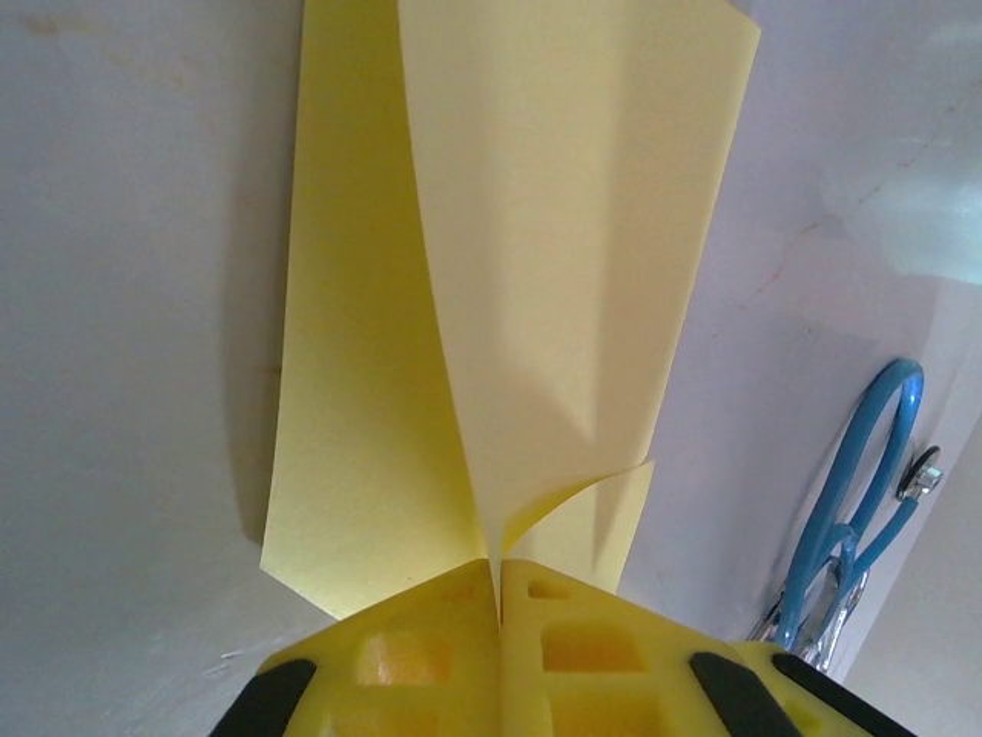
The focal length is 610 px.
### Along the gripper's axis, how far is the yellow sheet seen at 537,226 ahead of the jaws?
approximately 3.0 cm

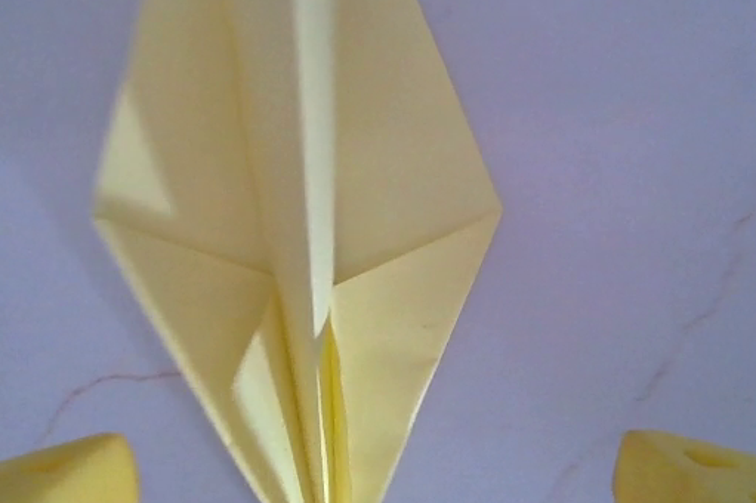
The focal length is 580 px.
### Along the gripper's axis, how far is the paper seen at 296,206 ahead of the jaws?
approximately 8.7 cm

